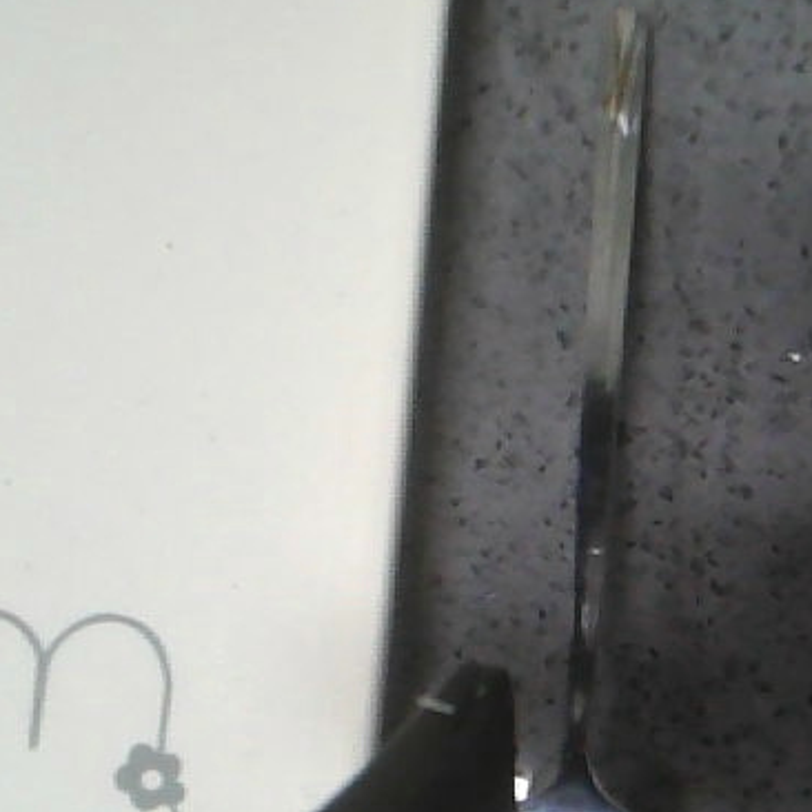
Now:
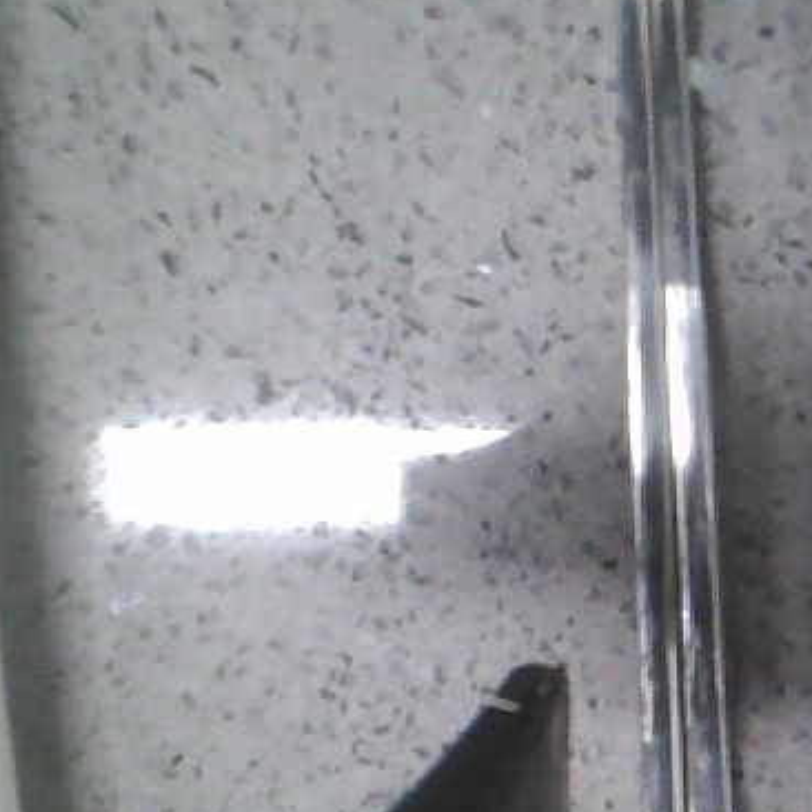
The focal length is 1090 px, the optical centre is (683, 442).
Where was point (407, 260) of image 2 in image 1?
[737, 347]
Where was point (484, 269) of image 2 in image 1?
[793, 356]
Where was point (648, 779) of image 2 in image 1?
out of view
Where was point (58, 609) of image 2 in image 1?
[428, 599]
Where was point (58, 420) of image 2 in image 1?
[458, 448]
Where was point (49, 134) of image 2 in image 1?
[493, 245]
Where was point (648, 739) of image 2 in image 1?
out of view
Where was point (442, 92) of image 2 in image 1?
[775, 234]
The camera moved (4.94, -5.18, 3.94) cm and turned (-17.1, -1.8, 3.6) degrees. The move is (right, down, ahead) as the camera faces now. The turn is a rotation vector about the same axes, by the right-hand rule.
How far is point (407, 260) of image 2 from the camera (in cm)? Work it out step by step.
Match in image 1: (737, 347)
Lens distortion: small
With the camera's turn undone = (737, 347) rotated by (17.1, 1.8, -3.6) degrees = (760, -5)
Parallax in x = 760 - 407 = 353 px
Pixels from centre = 760 - 683 = 77 px
Depth = (focal length * move right - pixels from centre * move ahead) / parallax = (1090 * 4.94 - 77 * 3.94) / 353 = (5384.6 - 303.38) / 353 = 5081.22 / 353 = 14.4 cm
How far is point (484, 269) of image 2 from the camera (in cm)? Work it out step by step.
Match in image 1: (793, 356)
Lens distortion: small
With the camera's turn undone = (793, 356) rotated by (17.1, 1.8, -3.6) degrees = (820, 1)
Parallax in x = 820 - 484 = 336 px
Pixels from centre = 820 - 683 = 137 px
Depth = (focal length * move right - pixels from centre * move ahead) / parallax = (1090 * 4.94 - 137 * 3.94) / 336 = (5384.6 - 539.78) / 336 = 4844.82 / 336 = 14.4 cm
